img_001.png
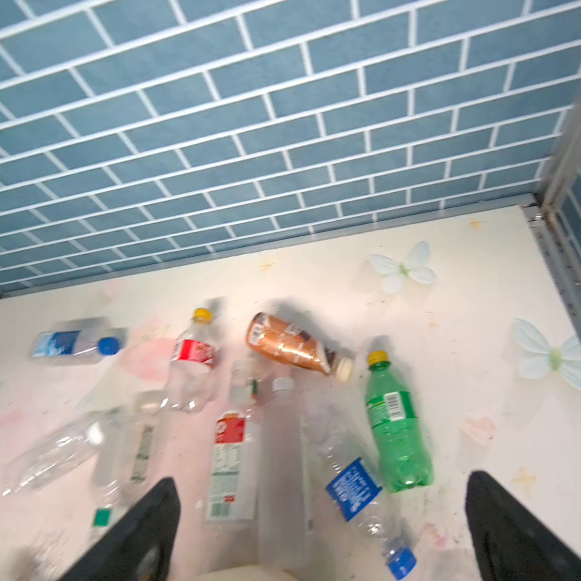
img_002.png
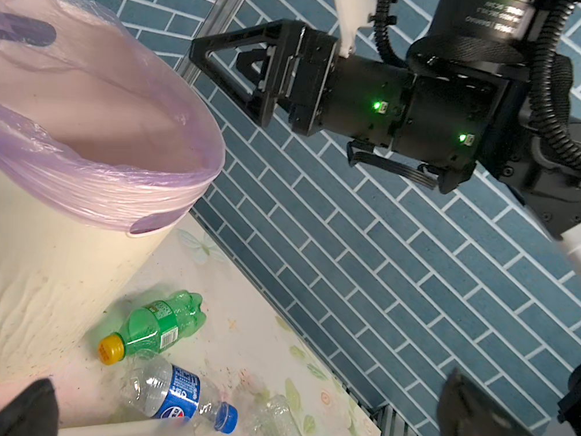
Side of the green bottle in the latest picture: left.
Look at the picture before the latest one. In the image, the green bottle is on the right.
